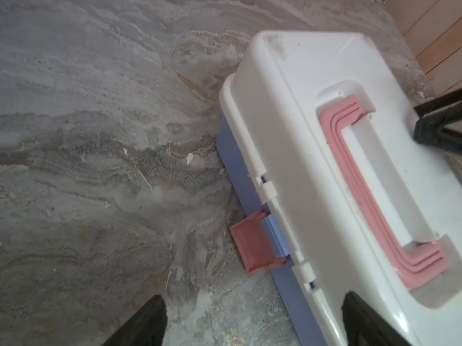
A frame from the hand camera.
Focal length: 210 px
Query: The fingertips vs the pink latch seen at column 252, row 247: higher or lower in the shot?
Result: The fingertips are lower in the shot.
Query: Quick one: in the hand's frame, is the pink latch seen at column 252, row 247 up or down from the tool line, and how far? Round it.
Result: It's 5 cm down.
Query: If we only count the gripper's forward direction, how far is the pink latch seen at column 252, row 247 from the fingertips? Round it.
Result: Looks like 9 cm.
